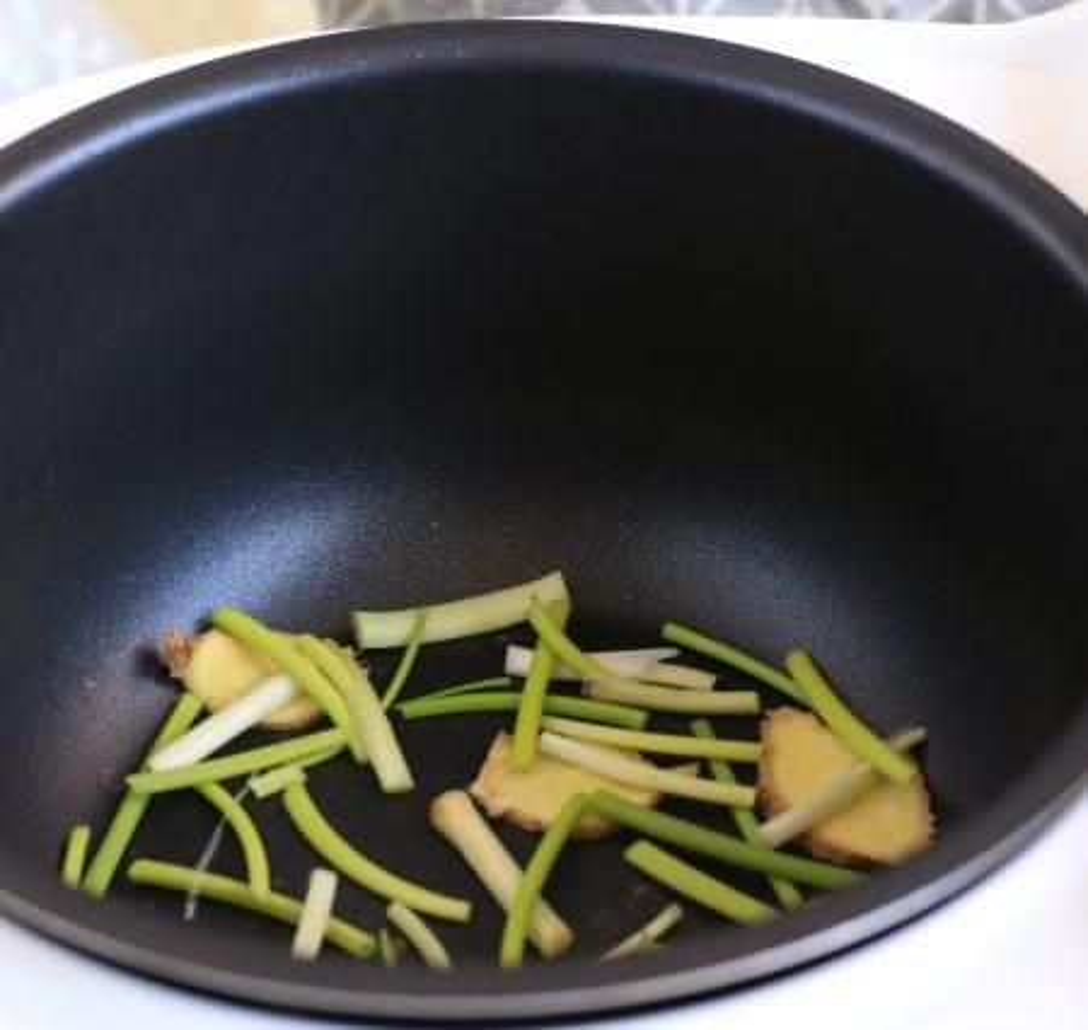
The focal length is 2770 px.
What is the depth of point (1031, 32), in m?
0.515
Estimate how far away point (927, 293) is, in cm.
50.3
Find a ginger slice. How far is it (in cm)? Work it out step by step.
Location: (550, 789)
Opposite edges: (470, 787), (695, 774)
Span in the image = √((695 − 470)² + (787 − 774)²) = 225 px
Actual span ≈ 4.1 cm
Depth = focal length × actual span ÷ span in the image = 2770 × 4.1 ÷ 225 = 50.5 cm
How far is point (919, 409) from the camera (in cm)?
51.1
